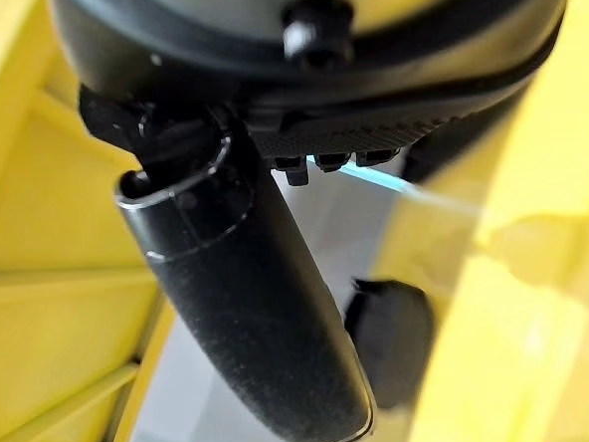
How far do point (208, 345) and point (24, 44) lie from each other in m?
0.26

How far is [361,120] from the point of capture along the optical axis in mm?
66

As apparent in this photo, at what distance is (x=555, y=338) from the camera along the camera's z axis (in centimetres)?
16.9

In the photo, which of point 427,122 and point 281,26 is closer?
point 281,26

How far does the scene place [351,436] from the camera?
8.0cm

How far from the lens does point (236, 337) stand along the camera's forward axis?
0.215ft

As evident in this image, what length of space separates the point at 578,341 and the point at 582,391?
0.094 feet

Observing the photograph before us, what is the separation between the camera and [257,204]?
6.1cm

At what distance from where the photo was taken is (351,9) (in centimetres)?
4.7

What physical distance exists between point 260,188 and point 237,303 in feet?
0.08

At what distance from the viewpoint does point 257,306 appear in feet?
0.21

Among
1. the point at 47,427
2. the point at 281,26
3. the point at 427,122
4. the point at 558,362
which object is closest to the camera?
the point at 281,26

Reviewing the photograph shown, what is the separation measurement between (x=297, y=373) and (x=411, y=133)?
0.06m

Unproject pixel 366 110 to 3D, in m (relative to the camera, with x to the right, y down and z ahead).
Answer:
(0.015, -0.022, 0.062)

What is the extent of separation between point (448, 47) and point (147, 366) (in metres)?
0.69

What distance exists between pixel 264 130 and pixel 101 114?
0.03 meters

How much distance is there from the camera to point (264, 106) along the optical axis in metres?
0.06

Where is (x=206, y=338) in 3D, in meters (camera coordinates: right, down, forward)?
(-0.020, 0.027, 0.067)

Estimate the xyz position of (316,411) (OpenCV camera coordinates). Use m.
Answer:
(0.006, 0.049, 0.074)

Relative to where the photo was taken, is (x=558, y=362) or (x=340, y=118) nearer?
(x=340, y=118)

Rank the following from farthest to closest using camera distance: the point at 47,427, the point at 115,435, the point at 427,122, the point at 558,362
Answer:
the point at 115,435 → the point at 47,427 → the point at 558,362 → the point at 427,122

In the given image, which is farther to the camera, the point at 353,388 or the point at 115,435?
the point at 115,435

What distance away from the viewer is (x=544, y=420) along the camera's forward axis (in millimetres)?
163
